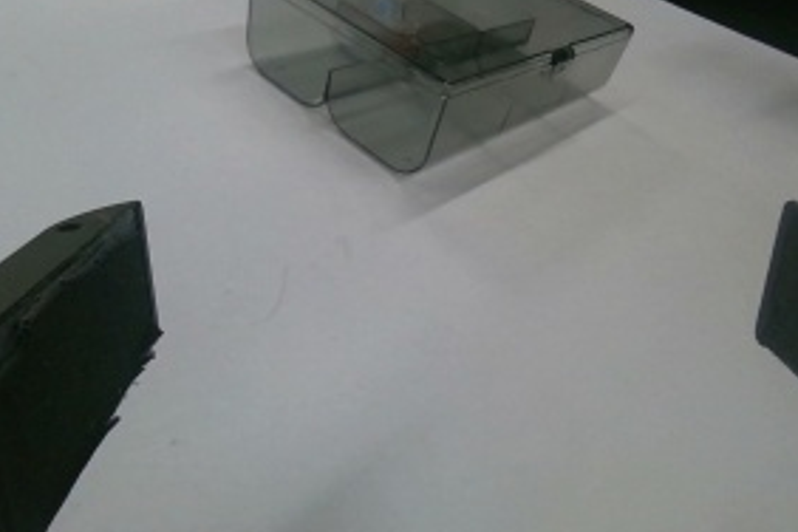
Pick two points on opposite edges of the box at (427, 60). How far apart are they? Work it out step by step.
Actual size ≈ 20.5 cm
Endpoints: (261, 72), (625, 46)
Size in pixels = √((625 - 261)² + (72 - 46)²) = 365 px
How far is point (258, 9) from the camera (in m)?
0.292
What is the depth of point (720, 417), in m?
0.206
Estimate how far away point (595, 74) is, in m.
0.353
